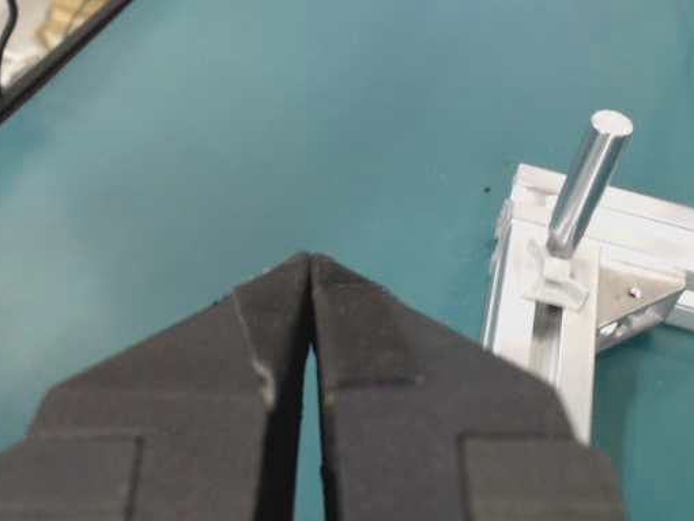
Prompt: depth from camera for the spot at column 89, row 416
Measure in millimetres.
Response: 80 mm

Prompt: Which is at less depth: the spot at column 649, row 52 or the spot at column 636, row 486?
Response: The spot at column 636, row 486

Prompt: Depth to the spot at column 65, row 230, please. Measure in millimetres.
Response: 297 mm

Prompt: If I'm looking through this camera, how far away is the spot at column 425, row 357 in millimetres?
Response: 95 mm

